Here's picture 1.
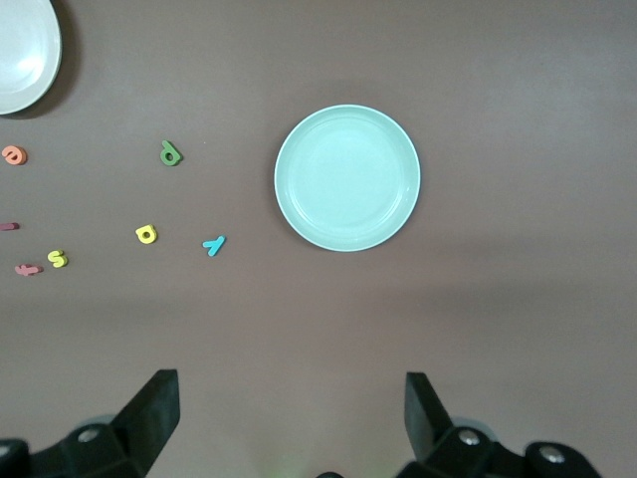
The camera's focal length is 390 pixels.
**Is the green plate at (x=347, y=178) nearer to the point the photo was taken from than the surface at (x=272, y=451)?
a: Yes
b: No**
a

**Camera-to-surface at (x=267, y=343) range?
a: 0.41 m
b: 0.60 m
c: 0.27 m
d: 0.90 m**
b

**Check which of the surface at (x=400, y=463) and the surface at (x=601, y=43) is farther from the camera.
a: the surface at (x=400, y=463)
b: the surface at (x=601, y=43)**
a

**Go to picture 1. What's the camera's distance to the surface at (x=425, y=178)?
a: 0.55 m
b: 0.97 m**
a

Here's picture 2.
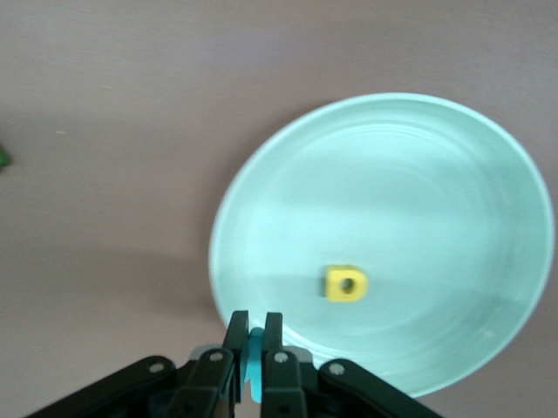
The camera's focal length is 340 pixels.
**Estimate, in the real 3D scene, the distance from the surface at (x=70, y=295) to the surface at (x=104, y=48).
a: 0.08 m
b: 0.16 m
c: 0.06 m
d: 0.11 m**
b

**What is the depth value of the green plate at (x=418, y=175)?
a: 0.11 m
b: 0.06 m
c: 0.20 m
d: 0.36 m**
c

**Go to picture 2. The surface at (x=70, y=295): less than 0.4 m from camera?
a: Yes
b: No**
a

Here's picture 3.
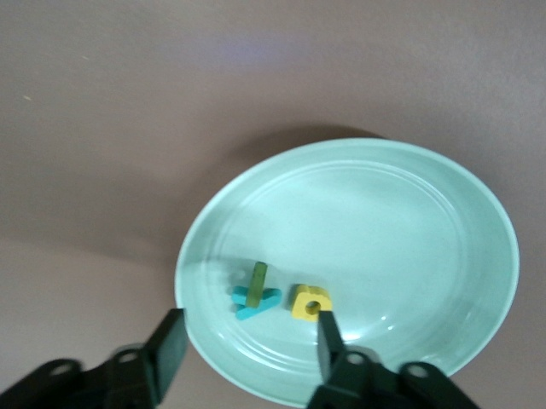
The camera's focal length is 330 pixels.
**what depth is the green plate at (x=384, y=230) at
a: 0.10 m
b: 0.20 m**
b

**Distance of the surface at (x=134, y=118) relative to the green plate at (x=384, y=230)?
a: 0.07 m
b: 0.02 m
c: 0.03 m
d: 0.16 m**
d

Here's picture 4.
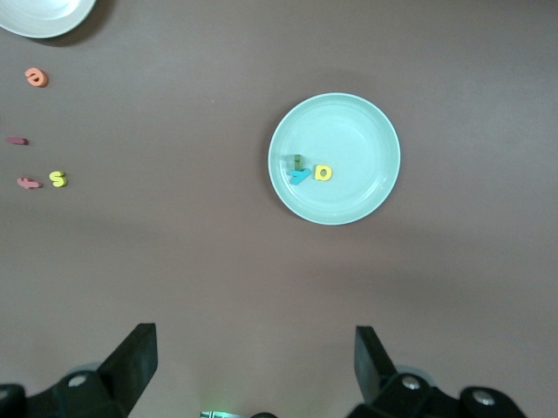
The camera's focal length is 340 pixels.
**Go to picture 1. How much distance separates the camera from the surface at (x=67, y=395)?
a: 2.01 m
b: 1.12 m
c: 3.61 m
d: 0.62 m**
d

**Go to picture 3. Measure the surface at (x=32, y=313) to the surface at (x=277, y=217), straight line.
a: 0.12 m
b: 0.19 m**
b

